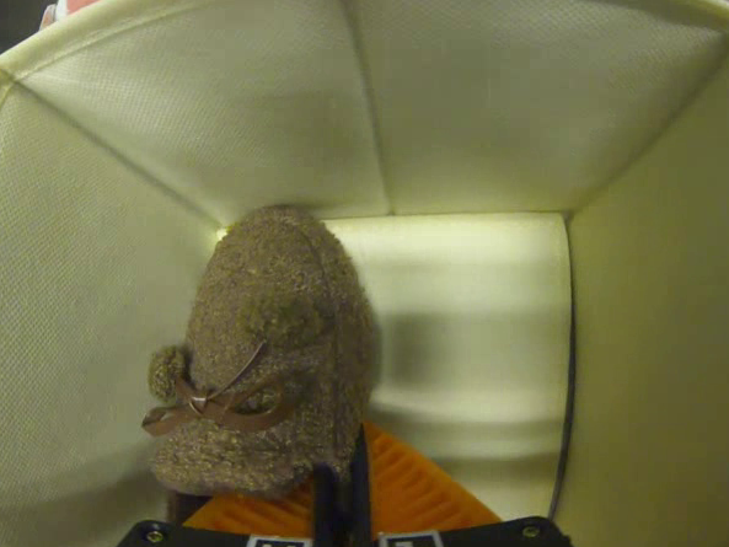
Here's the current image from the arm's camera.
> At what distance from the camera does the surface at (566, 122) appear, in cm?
Roughly 10.7 centimeters.
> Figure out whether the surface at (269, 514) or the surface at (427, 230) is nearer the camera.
The surface at (269, 514).
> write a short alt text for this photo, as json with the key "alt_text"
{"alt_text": "a fuzzy brown item with a bow and pom-pom inside a pale fabric bin, with orange gripper fingers at the bottom edge"}
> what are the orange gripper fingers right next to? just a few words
the fuzzy brown item
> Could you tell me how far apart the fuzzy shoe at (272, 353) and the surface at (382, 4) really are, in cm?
Roughly 11.2 centimeters.
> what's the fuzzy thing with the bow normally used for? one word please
wearing
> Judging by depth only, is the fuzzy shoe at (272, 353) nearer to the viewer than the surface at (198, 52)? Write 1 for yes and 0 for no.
0
